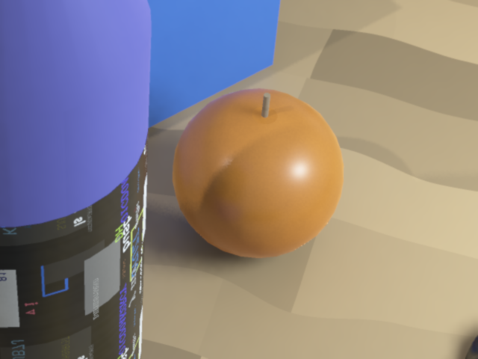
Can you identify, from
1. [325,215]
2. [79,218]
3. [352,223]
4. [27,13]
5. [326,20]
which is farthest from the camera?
[326,20]

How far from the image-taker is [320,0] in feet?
2.15

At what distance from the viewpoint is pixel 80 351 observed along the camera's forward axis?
0.39 metres

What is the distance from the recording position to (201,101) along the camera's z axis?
1.964ft

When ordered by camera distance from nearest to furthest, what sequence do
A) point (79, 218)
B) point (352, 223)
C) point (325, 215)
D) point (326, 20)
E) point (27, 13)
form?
point (27, 13) → point (79, 218) → point (325, 215) → point (352, 223) → point (326, 20)

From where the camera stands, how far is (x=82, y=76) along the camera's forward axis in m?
0.32

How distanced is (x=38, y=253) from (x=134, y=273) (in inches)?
1.87

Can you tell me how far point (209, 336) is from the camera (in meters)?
0.51

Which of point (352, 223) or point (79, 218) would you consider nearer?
point (79, 218)

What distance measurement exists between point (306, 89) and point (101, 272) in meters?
0.26

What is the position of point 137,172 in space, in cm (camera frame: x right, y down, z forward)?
(-2.7, -0.2, 36.1)

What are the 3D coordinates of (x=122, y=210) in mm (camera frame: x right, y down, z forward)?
(-31, 8, 361)

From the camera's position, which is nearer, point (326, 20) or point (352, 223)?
point (352, 223)

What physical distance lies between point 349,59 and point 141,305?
0.24 m

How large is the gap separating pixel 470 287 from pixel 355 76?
12.7 cm

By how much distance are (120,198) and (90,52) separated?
5.2 cm

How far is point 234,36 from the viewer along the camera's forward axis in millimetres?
585

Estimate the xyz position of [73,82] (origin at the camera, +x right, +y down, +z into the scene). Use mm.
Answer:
(-39, -23, 317)

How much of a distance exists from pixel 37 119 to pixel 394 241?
26.0 cm

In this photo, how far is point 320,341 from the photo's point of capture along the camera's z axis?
20.11 inches

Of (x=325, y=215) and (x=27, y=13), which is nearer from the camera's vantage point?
(x=27, y=13)

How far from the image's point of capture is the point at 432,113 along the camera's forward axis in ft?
1.98

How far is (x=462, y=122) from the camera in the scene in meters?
0.60
